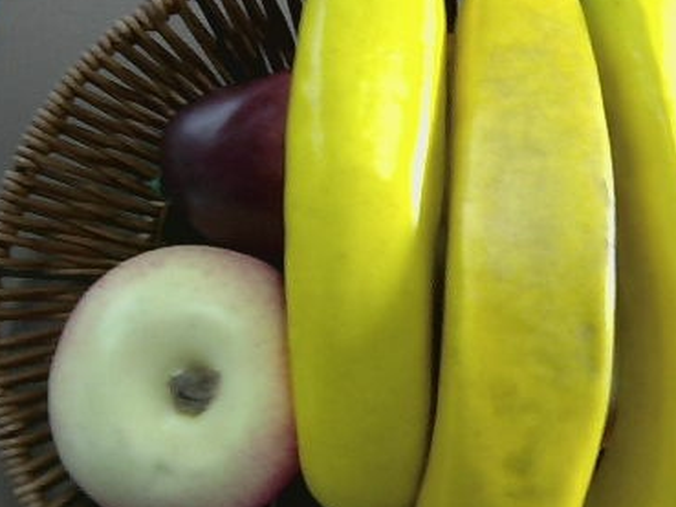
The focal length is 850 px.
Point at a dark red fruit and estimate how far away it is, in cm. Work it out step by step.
Position in the image: (224, 140)
Edge pixels: (220, 244), (226, 88)
Size in pixels = √((226 - 220)² + (244 - 88)²) = 156 px
Actual size ≈ 4.7 cm
Depth = focal length · actual size / size in pixels = 850 · 4.7 / 156 = 25.6 cm
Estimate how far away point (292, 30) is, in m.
0.29
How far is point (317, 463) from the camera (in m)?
0.21
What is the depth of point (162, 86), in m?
0.29
